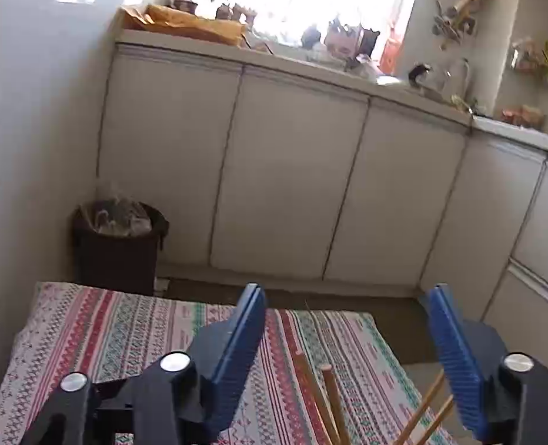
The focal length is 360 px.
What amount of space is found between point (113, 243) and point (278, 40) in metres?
1.14

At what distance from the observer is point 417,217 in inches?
47.71

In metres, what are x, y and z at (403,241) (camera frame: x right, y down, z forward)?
(0.460, 0.072, 1.246)

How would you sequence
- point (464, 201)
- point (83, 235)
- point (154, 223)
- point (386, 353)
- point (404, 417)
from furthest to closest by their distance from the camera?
point (464, 201) > point (154, 223) > point (83, 235) > point (386, 353) > point (404, 417)

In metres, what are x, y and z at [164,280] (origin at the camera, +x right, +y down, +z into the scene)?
(-0.376, 0.193, 1.184)

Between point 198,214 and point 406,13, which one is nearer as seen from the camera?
point 198,214

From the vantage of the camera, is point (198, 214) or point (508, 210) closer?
point (508, 210)

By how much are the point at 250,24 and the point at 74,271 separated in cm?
120.2

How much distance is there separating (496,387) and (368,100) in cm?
108.2

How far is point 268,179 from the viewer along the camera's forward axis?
1096mm

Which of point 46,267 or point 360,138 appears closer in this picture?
point 46,267

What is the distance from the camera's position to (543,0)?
1.12m

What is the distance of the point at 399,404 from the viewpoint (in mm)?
461

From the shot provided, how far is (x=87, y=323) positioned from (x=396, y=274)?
110.6cm

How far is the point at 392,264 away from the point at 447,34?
45.01 inches

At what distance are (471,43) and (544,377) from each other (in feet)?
6.19

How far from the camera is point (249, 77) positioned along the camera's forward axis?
0.97 m

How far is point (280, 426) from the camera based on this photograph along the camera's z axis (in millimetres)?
404

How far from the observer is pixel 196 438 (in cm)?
6.3

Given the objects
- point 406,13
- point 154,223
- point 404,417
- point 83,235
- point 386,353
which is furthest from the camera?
point 406,13

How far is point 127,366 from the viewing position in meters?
0.44

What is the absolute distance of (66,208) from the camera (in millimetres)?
819

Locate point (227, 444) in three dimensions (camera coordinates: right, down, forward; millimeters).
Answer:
(-67, 257, 367)
